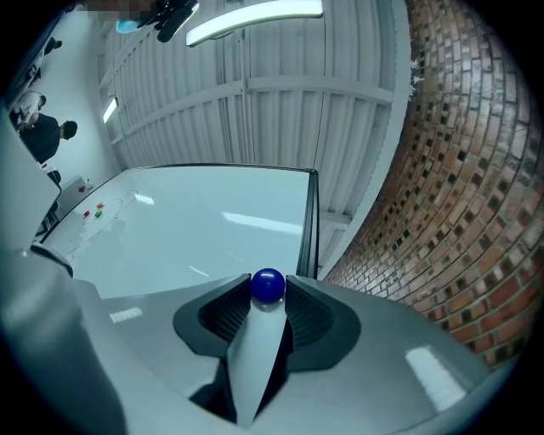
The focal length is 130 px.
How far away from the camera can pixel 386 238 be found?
74.3 centimetres

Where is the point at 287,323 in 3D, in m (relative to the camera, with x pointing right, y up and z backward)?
(0.014, -0.087, -0.084)

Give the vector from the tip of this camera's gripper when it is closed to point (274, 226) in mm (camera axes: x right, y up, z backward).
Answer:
(12, 38, -61)

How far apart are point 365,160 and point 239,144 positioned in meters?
1.49

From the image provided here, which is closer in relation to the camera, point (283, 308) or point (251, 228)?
point (283, 308)

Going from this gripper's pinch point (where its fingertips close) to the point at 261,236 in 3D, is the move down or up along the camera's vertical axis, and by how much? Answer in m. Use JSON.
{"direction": "up", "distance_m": 0.026}

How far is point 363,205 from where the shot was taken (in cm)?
119.0

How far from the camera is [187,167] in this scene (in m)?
0.38

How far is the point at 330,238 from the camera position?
178.5cm

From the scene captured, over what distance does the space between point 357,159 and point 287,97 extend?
0.98m

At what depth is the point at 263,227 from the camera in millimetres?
166

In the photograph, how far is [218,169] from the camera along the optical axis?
33.4 centimetres

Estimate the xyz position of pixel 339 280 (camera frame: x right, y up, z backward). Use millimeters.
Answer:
(824, -789, -1325)

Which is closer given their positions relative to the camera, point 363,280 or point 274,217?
point 274,217

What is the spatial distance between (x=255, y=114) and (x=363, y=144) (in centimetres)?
120.0

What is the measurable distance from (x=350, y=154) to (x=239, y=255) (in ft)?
5.07

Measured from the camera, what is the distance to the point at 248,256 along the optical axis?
0.441 ft

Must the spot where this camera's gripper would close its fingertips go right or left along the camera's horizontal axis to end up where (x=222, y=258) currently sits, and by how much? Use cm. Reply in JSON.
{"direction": "left", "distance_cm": 4.6}

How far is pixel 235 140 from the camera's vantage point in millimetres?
1451

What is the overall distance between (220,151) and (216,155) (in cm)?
10.7

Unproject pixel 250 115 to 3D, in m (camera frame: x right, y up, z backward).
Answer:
(-0.222, 1.097, -1.214)

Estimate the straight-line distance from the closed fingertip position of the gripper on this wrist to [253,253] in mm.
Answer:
34

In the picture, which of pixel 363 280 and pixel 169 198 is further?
pixel 363 280

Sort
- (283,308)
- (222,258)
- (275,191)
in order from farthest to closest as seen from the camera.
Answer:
(275,191) > (222,258) > (283,308)

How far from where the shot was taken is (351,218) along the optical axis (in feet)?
5.20

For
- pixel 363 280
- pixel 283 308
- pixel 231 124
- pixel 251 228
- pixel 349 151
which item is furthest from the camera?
pixel 231 124

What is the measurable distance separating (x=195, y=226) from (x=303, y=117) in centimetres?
144.6
